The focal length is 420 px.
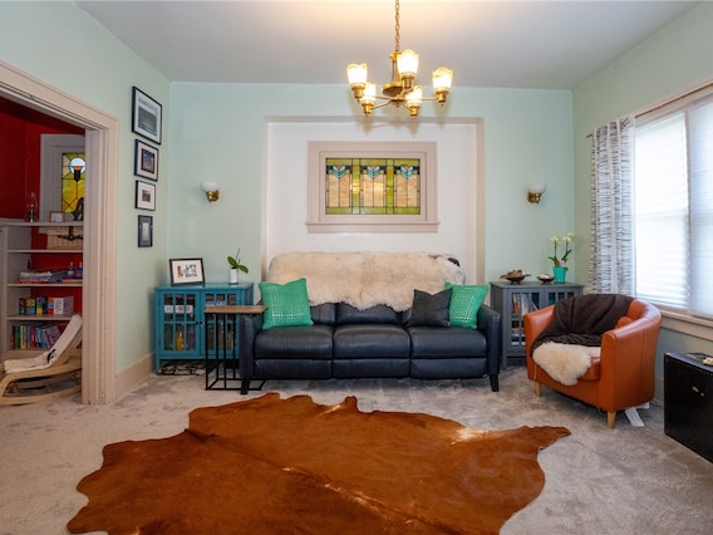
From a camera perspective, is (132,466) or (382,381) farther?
(382,381)

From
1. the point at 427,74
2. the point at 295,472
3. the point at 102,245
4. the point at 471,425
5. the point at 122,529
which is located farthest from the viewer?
the point at 427,74

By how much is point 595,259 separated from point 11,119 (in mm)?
6014

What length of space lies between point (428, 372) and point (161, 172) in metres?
3.31

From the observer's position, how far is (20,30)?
260cm

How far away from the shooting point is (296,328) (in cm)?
367

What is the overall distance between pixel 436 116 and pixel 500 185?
1021 millimetres

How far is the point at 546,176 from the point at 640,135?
1.10m

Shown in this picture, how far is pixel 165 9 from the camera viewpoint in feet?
10.2

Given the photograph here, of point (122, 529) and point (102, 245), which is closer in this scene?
point (122, 529)

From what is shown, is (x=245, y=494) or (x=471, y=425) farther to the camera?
(x=471, y=425)

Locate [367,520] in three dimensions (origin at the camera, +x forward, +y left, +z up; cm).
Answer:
(183, -5, -110)

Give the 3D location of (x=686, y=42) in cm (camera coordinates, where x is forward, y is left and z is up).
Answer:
(303, -242, 165)

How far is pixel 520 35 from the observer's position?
11.1 feet

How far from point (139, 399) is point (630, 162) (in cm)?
452

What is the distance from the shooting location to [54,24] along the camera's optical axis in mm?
2878

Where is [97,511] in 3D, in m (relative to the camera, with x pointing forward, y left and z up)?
(1.93, 1.17, -1.10)

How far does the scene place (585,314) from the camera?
3.41 meters

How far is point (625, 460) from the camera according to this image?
2369 millimetres

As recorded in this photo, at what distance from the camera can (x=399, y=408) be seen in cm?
316

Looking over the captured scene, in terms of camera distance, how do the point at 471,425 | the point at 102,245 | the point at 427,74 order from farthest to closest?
1. the point at 427,74
2. the point at 102,245
3. the point at 471,425

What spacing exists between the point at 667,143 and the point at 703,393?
1.96 meters

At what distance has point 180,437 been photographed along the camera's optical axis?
106 inches
